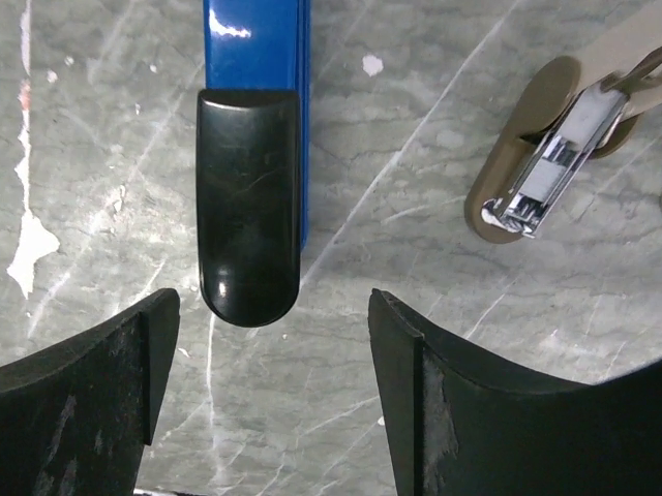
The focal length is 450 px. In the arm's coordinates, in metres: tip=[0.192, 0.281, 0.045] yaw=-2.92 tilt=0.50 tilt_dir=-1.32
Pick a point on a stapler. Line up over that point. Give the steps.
Stapler: at (652, 59)
Where the gripper would land: (278, 258)
Error right in the picture ≈ 0.102 m
Error up in the picture ≈ 0.075 m
Picture right, in the arm's axes = (cos(yaw), sin(yaw)) = (cos(-2.92), sin(-2.92)) = (-0.976, -0.220)
Picture up, in the arm's axes = (-sin(yaw), cos(yaw)) = (0.220, -0.976)
Move = error right × picture right + error up × picture up = 0.102 × (-0.976, -0.220) + 0.075 × (0.220, -0.976) = (-0.083, -0.096) m
Target = tip + move = (0.192, 0.281) + (-0.083, -0.096) = (0.109, 0.185) m
Distance to move = √((-0.083)² + (-0.096)²) = 0.127 m
Lined up before the move (within 0.02 m)? 0.127 ≥ 0.02, so no
